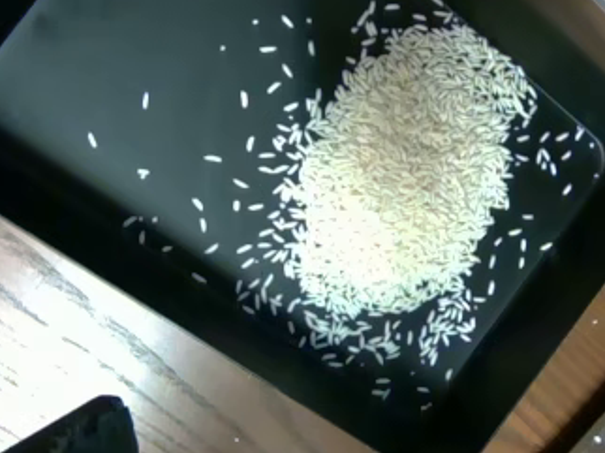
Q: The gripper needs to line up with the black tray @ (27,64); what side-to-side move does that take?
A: 14.4 cm to the left
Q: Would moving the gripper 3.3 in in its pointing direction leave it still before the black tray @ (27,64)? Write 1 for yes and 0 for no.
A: 1
